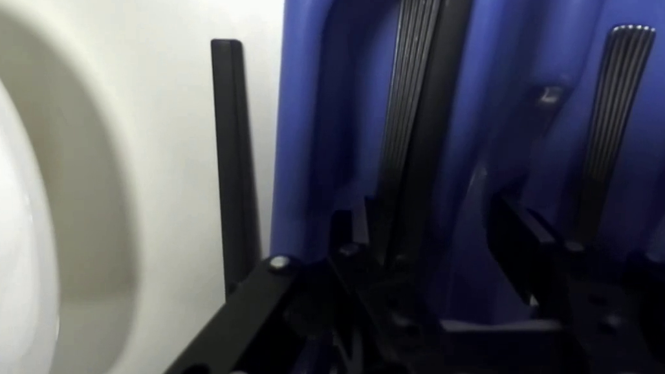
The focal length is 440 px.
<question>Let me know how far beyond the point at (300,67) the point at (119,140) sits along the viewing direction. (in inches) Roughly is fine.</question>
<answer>The point at (119,140) sits 3 inches further back.</answer>
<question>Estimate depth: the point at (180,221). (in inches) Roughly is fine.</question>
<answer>It's roughly 8 inches from the lens.</answer>
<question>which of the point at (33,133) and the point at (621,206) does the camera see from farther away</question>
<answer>That's the point at (33,133).</answer>
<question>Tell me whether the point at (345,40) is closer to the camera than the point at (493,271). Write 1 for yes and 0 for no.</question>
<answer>1</answer>
